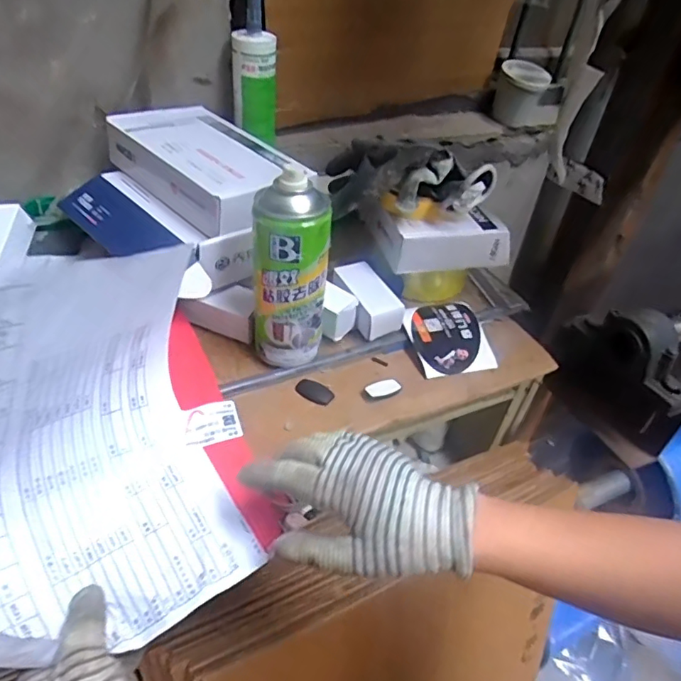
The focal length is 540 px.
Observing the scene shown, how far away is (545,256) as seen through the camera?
651 millimetres

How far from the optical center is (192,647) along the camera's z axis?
47.4 cm

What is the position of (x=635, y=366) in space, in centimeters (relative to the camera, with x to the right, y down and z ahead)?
(32.9, 2.9, 60.0)

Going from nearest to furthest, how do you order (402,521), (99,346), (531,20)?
(402,521)
(99,346)
(531,20)

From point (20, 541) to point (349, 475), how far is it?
8.70 inches

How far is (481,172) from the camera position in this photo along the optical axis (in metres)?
0.530

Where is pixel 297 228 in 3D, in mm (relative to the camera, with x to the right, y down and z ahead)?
(-34, -89, 426)

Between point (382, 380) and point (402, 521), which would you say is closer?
point (402, 521)

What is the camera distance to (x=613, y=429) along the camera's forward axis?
0.671 m

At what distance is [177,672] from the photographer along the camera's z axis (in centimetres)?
46.7

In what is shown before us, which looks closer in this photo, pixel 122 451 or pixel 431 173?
pixel 122 451

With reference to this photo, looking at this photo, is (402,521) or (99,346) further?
(99,346)

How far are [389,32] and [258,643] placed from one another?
2.554 ft

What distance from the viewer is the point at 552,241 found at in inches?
25.17

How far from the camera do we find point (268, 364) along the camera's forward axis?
525mm

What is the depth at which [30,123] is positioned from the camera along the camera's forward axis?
0.583 metres

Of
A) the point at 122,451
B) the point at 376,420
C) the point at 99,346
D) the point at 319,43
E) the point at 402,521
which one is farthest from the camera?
the point at 319,43

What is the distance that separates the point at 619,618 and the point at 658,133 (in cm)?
44.4

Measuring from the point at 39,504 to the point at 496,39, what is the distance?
2.891 feet

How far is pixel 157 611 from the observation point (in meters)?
0.357

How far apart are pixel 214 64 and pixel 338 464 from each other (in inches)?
19.83

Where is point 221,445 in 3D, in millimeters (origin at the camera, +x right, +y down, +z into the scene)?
(-96, 85, 437)

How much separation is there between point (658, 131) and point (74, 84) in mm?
600
